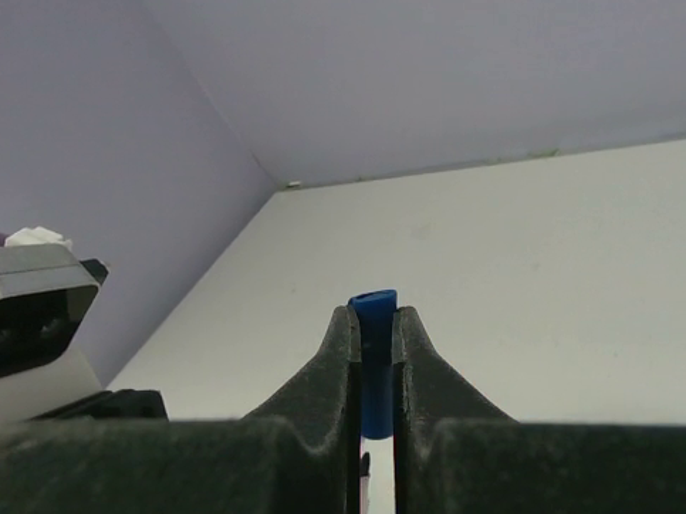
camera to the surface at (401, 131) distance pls Roughly 759mm.
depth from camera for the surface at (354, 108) Somewhere near 773mm.
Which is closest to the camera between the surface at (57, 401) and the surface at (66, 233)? The surface at (57, 401) sits closer.
